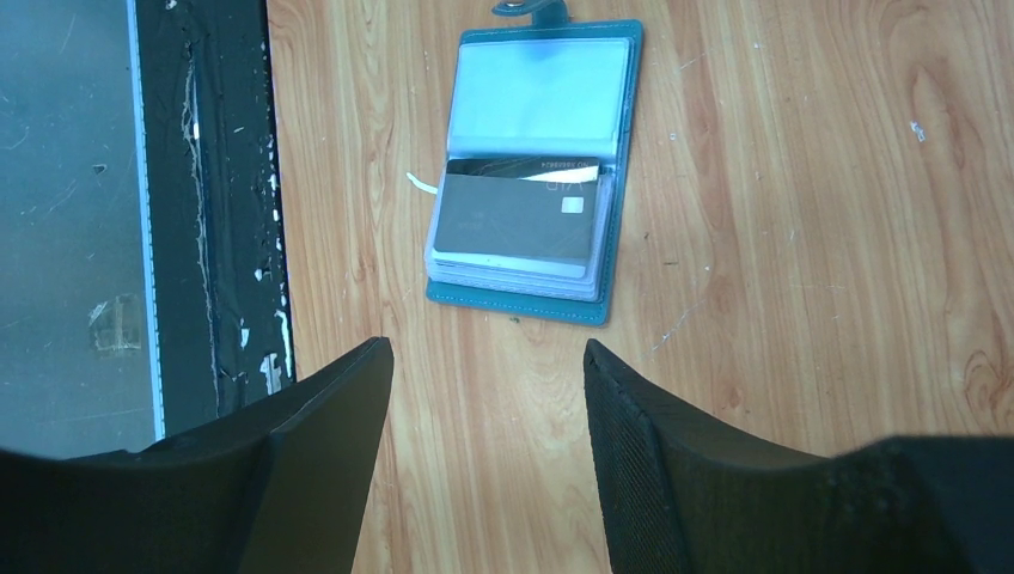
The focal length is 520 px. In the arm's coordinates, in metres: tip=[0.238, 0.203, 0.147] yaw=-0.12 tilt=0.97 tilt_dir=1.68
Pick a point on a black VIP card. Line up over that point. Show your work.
Black VIP card: pixel (515, 200)
Spot straight below the gripper: (569, 335)
Error right in the image ≈ -0.025 m
Error up in the image ≈ 0.072 m
Image right, in the arm's axes = (cos(yaw), sin(yaw)) = (cos(-0.12), sin(-0.12)) = (0.993, -0.120)
Image up, in the arm's axes = (-sin(yaw), cos(yaw)) = (0.120, 0.993)
Move = error right · image right + error up · image up = -0.025 · (0.993, -0.120) + 0.072 · (0.120, 0.993) = (-0.016, 0.074) m
Goal = tip + move = (0.238, 0.203) + (-0.016, 0.074) = (0.222, 0.277) m
Length of the move = √((-0.016)² + 0.074²) = 0.076 m
Lined up already (within 0.02 m)? 0.076 ≥ 0.02, so no
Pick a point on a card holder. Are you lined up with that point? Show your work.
Card holder: pixel (547, 72)
Spot straight below the gripper: (569, 335)
Error right in the image ≈ -0.008 m
Error up in the image ≈ 0.140 m
Image right, in the arm's axes = (cos(yaw), sin(yaw)) = (cos(-0.12), sin(-0.12)) = (0.993, -0.120)
Image up, in the arm's axes = (-sin(yaw), cos(yaw)) = (0.120, 0.993)
Move = error right · image right + error up · image up = -0.008 · (0.993, -0.120) + 0.140 · (0.120, 0.993) = (0.009, 0.140) m
Goal = tip + move = (0.238, 0.203) + (0.009, 0.140) = (0.247, 0.343) m
Length of the move = √(0.009² + 0.140²) = 0.140 m
Lined up (within 0.02 m)? 0.140 ≥ 0.02, so no
